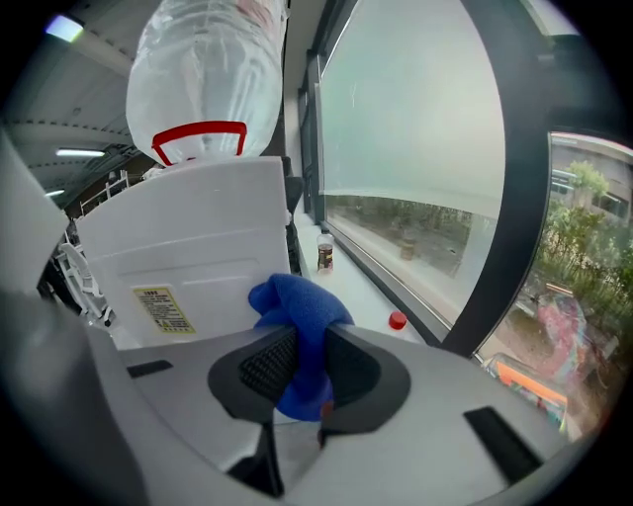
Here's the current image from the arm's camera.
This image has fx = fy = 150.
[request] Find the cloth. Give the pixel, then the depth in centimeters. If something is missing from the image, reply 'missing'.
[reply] (297, 312), 9.7 centimeters
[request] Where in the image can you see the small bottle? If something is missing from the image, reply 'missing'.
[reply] (325, 251)
